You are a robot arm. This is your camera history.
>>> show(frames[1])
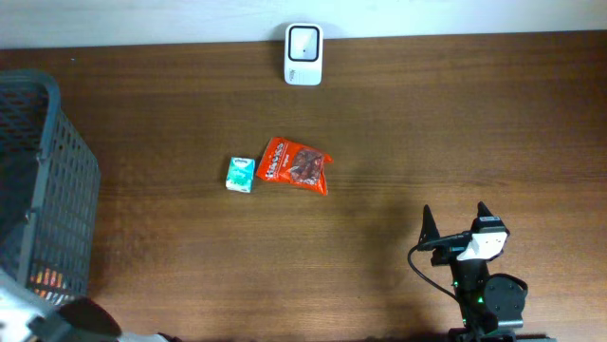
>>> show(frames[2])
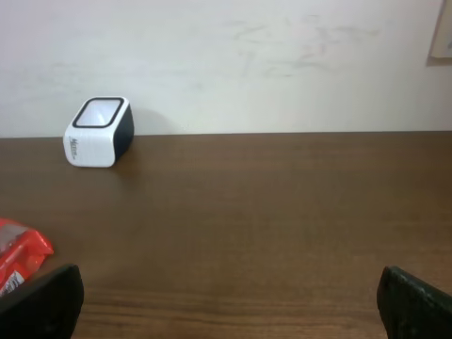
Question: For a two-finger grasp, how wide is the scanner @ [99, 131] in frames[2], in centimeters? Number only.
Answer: 12

